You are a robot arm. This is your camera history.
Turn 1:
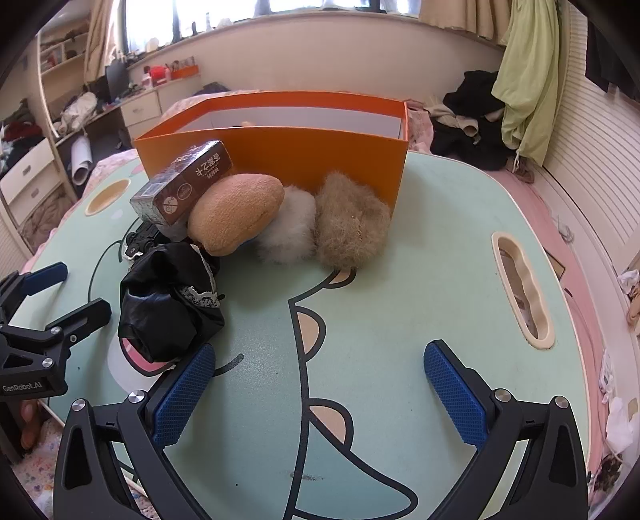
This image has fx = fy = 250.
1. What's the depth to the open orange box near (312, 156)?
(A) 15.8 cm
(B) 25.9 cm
A
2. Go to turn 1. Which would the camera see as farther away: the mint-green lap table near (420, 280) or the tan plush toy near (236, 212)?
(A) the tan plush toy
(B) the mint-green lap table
B
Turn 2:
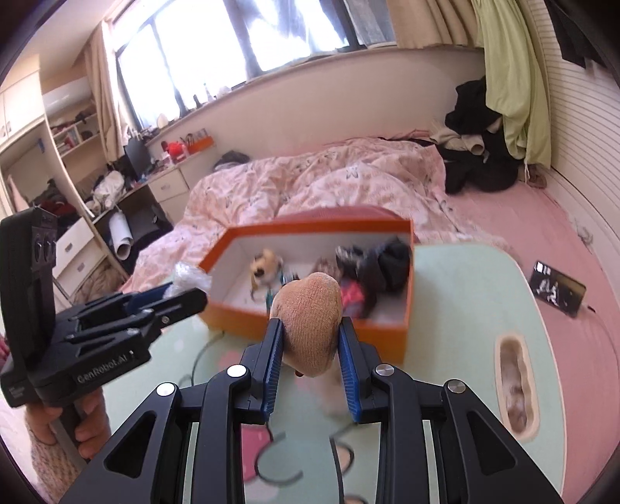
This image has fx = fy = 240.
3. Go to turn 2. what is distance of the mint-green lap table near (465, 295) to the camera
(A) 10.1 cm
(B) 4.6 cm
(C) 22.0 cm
C
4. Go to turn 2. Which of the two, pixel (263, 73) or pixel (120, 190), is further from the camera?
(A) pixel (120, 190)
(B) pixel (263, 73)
A
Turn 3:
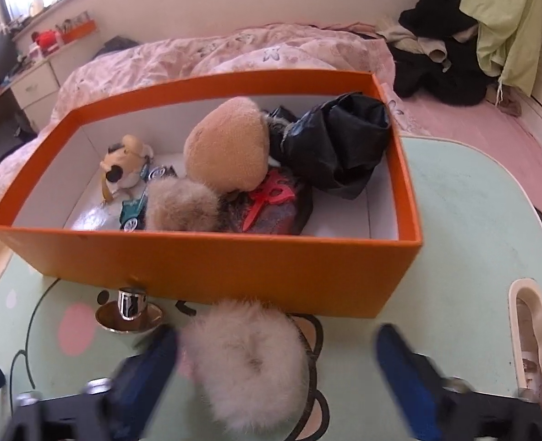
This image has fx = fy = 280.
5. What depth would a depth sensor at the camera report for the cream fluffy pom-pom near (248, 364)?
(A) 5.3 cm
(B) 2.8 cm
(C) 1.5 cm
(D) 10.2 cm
D
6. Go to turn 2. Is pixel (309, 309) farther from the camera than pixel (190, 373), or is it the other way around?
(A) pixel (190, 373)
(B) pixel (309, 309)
A
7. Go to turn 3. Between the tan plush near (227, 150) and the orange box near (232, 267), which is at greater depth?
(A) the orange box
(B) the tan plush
B
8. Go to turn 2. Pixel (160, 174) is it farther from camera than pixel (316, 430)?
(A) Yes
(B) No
A
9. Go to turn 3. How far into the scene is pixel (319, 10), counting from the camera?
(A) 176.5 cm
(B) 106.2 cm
B
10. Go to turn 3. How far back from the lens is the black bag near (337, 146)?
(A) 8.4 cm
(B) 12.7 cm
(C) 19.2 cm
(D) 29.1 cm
B
